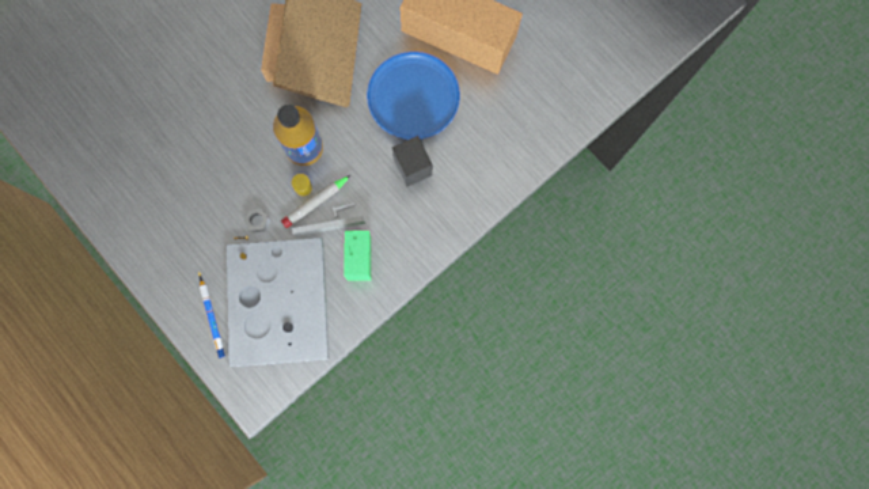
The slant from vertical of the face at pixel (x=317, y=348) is 90°.
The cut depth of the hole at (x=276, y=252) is 6 millimetres.
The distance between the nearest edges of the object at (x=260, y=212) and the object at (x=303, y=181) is 56 millimetres.
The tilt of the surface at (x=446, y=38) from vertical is 0°.
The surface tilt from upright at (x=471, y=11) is 90°.
